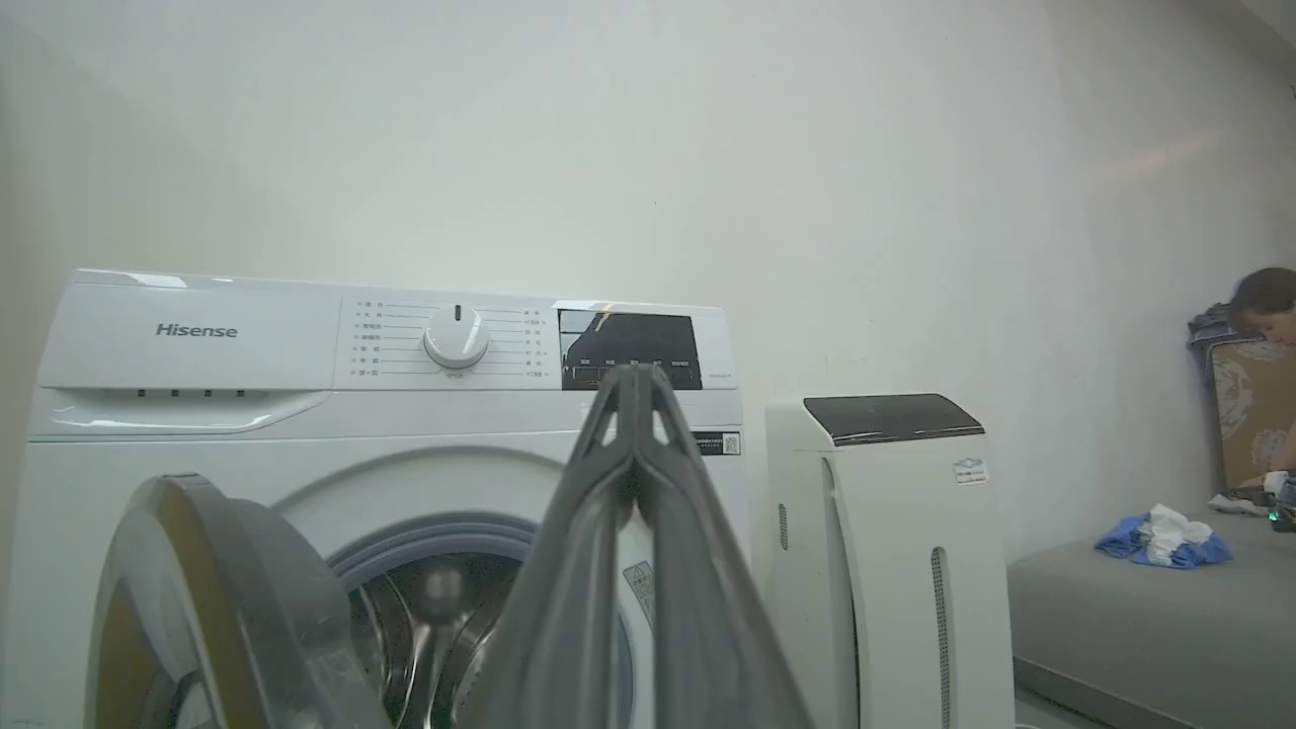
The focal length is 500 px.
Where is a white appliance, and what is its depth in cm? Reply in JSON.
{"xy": [888, 583], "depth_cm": 76.8}
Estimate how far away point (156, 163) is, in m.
0.83
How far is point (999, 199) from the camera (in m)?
1.48
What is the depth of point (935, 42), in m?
1.48
